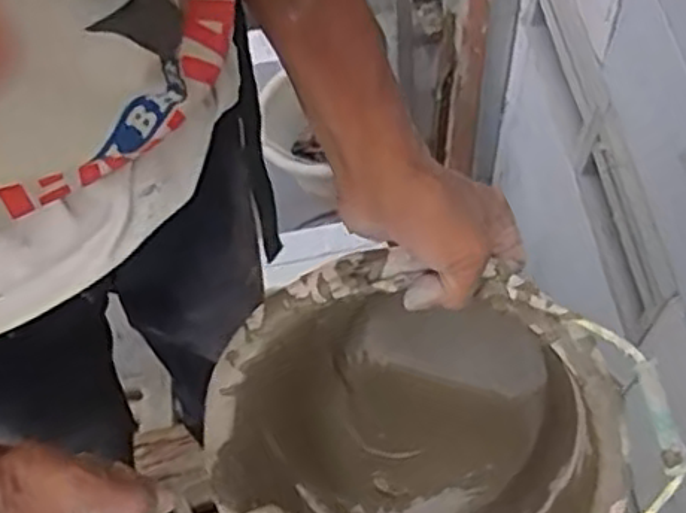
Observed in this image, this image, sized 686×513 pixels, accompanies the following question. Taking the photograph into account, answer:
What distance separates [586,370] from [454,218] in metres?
0.14

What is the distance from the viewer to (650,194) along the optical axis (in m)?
0.99

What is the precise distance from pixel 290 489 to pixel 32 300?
28.5 cm

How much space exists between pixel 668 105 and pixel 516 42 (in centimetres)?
65.9

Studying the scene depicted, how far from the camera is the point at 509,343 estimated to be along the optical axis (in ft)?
2.41

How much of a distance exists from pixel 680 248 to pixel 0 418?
702 millimetres

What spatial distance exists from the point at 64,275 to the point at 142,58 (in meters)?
0.14

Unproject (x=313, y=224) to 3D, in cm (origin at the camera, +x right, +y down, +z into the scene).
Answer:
(-4.8, -5.3, 142.4)

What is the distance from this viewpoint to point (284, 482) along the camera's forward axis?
667 mm

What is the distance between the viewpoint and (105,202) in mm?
448

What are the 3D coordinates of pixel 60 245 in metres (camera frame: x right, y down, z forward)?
(-0.148, -0.005, 0.455)

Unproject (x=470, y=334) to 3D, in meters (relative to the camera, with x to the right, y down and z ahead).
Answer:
(0.114, 0.070, 0.744)

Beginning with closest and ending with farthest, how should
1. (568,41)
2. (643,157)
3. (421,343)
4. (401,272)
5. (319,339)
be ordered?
(401,272), (319,339), (421,343), (643,157), (568,41)

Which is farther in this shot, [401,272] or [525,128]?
[525,128]

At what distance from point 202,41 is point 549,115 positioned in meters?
1.04

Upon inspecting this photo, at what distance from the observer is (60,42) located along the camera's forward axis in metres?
0.35

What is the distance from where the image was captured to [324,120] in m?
0.50

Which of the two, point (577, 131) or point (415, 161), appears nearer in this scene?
point (415, 161)

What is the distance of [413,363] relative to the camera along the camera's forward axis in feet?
2.46

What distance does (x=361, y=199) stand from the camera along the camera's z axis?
506mm

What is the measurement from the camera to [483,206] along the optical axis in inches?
20.51

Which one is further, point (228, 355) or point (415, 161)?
point (228, 355)

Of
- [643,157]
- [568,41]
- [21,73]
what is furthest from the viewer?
[568,41]
